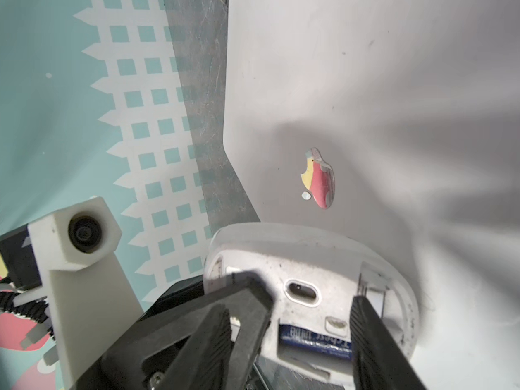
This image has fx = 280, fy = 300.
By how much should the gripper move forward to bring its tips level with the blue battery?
1.8 centimeters.
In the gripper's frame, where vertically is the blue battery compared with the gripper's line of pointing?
You need 3.2 centimeters down.
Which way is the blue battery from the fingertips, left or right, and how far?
0.3 centimeters to the right, approximately.
